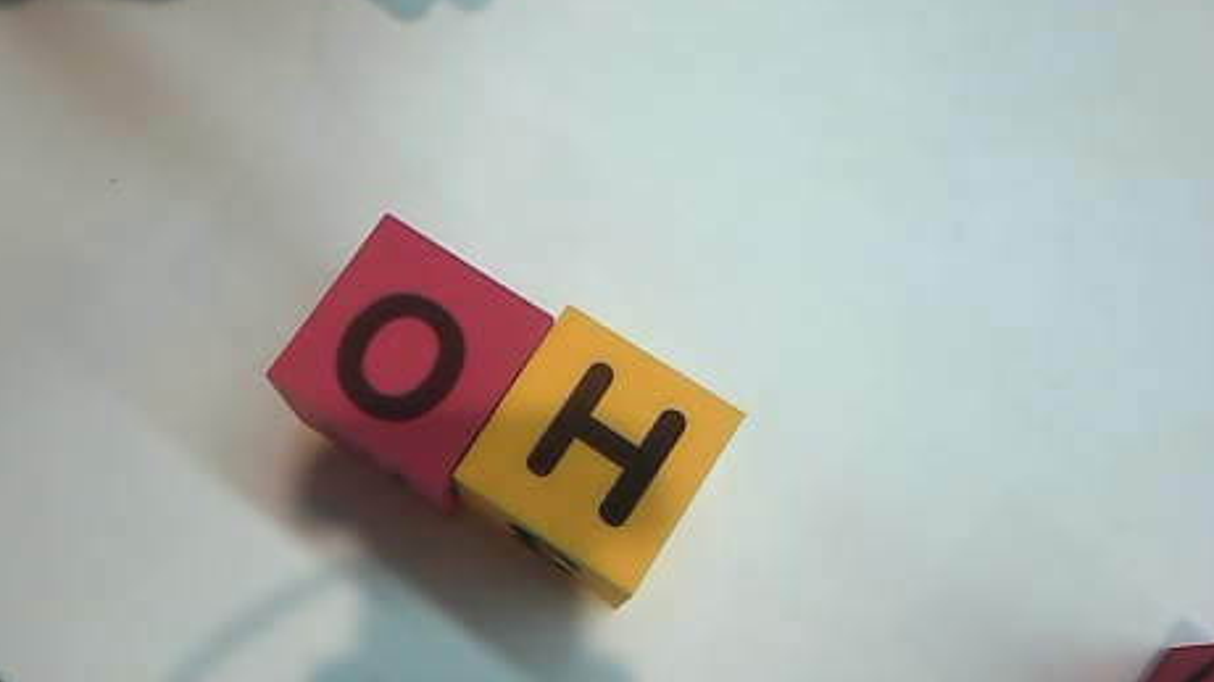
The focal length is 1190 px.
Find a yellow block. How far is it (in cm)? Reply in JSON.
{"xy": [604, 438], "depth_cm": 27.8}
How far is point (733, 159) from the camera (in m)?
0.356
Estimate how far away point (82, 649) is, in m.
0.313
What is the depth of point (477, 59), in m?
0.368
